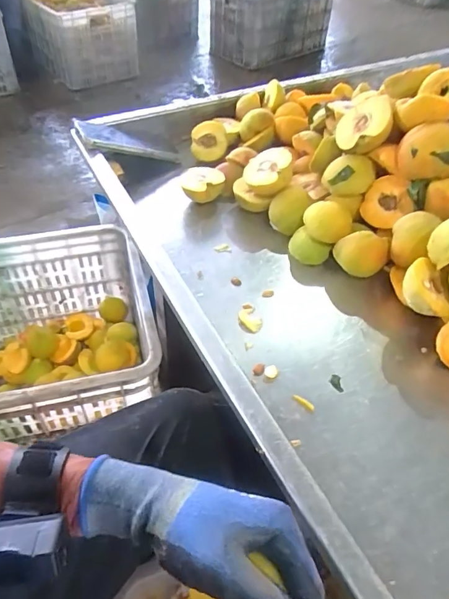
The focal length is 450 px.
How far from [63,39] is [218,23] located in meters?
0.799

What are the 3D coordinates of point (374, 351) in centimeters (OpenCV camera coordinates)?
(15.4, 5.9, 47.8)

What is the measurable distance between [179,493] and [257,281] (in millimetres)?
328

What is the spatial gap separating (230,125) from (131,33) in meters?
1.510

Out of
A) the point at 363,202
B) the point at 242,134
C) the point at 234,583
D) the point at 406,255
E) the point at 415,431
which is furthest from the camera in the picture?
the point at 242,134

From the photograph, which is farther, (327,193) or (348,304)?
(327,193)

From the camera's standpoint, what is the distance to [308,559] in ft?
0.803

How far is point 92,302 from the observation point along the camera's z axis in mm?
931

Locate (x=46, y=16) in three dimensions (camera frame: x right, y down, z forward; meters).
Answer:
(-0.718, -1.097, 1.844)

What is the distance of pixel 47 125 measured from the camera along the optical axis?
1.760 m

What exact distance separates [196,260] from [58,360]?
415 mm

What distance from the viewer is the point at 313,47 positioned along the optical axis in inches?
98.99

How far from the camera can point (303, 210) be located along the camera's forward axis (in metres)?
0.603

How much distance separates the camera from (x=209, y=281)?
0.550 m

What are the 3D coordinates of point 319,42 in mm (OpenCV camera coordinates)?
(464, -1283, 2491)

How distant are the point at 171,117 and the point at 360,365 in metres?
0.528

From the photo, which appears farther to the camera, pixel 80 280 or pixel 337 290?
pixel 80 280

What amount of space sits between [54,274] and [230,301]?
470 mm

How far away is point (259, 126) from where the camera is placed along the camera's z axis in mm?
744

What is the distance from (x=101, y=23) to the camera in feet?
6.255

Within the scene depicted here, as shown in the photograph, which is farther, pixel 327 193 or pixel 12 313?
pixel 12 313

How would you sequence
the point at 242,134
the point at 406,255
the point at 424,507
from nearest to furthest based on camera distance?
the point at 424,507, the point at 406,255, the point at 242,134

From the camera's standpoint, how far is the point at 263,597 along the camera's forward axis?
0.216 m
